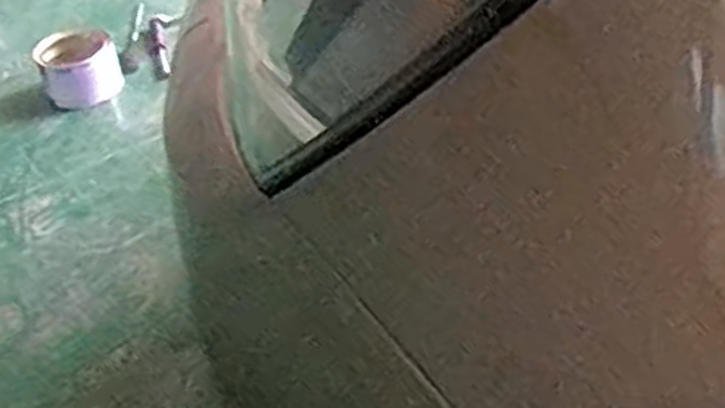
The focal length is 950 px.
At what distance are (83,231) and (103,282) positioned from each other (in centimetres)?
11.1

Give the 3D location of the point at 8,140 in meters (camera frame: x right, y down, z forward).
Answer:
(-0.587, -0.105, 1.540)

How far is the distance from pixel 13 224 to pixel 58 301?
0.16 m

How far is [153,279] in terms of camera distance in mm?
1278

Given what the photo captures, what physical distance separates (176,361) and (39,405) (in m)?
0.17

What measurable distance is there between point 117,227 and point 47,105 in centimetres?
40.3

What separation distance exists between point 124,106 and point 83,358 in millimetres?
570

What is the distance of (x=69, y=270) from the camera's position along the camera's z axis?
4.273 ft

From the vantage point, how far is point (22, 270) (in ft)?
4.26

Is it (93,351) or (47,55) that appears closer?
(93,351)

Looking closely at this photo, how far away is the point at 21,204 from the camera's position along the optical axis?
140.8 cm

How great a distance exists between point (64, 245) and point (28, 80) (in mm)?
506

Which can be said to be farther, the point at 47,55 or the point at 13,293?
the point at 47,55

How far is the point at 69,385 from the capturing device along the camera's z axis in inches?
46.60

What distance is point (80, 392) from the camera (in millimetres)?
1180

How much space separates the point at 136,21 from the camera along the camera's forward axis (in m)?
1.90

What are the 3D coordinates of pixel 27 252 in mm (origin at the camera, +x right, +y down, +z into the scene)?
(-473, 68, 1313)

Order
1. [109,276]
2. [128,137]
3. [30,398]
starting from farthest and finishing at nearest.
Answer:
[128,137]
[109,276]
[30,398]

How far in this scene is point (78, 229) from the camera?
136.4 centimetres

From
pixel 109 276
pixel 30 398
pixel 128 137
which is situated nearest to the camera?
pixel 30 398

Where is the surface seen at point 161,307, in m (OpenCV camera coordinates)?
(-0.268, 0.136, 1.240)

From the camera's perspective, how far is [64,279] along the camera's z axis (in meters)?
1.29
